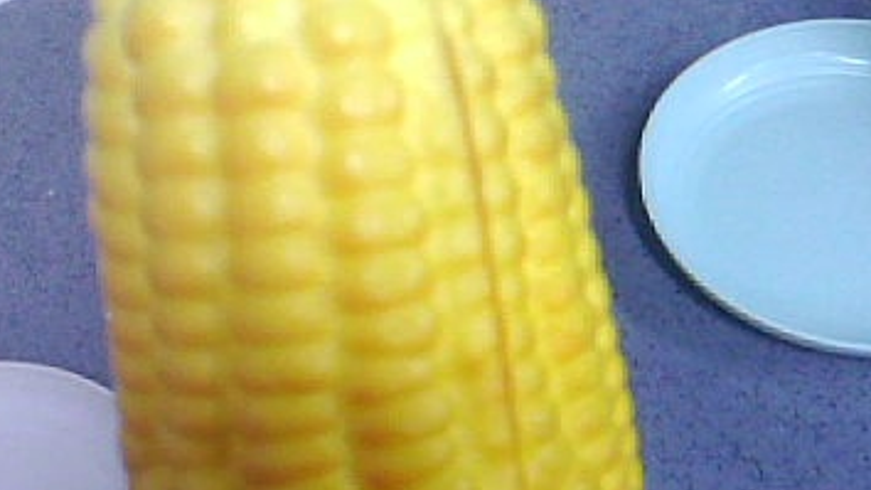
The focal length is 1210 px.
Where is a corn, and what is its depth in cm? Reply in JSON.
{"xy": [380, 412], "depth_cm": 8.7}
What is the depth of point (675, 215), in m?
0.548
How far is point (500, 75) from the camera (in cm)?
9.0
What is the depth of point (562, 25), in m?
0.626
